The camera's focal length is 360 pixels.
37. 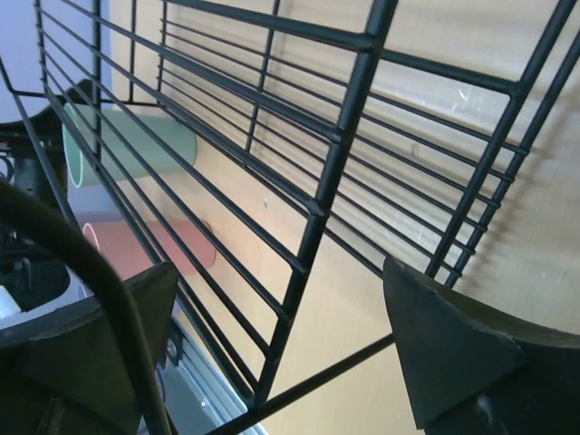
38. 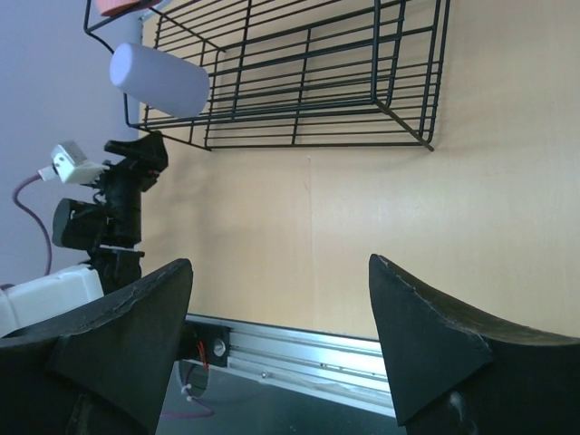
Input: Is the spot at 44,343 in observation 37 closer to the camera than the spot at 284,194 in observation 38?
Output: yes
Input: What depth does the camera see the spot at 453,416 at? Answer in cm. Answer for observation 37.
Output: 8.5
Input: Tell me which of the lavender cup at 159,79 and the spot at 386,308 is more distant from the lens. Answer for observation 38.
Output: lavender cup at 159,79
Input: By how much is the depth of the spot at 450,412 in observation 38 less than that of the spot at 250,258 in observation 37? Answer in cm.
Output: 30.1
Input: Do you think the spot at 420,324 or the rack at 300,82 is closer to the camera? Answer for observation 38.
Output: spot at 420,324
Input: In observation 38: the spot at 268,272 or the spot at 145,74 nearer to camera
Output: spot at 145,74
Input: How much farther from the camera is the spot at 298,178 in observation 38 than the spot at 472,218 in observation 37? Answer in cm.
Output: 36.2
